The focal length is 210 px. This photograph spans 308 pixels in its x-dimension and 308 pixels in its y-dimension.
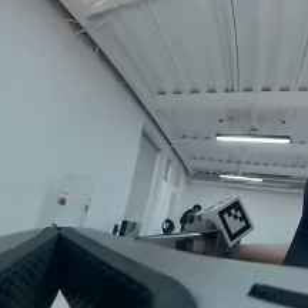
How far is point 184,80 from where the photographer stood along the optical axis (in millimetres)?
2942

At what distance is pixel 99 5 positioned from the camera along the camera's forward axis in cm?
157.5

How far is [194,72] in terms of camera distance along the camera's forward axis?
8.968ft

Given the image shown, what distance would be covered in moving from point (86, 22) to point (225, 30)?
1.355 meters

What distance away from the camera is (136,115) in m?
3.365

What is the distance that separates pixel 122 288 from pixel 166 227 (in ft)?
11.116

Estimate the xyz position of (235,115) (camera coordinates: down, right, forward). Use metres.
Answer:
(-0.598, 1.342, 3.666)

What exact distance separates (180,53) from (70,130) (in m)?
1.526

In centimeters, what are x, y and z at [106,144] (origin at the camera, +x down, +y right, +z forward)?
(-10.7, -56.2, 258.2)

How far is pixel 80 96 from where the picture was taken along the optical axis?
6.636ft

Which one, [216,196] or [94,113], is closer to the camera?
[94,113]

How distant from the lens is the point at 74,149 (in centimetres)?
202.3

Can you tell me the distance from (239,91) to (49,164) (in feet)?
8.553

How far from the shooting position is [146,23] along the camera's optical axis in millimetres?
1997

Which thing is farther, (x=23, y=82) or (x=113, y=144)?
(x=113, y=144)

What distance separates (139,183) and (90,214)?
189.7 centimetres

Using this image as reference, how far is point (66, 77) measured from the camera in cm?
179.9

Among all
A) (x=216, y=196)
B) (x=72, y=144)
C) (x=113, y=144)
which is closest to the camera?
(x=72, y=144)

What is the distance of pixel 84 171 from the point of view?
222.1 centimetres

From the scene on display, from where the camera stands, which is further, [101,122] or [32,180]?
[101,122]

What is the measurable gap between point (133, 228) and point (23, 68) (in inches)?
147.51

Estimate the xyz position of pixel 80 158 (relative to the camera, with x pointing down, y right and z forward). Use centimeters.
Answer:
(6.2, -73.3, 212.5)

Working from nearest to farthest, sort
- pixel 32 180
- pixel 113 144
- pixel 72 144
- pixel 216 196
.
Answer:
pixel 32 180 < pixel 72 144 < pixel 113 144 < pixel 216 196
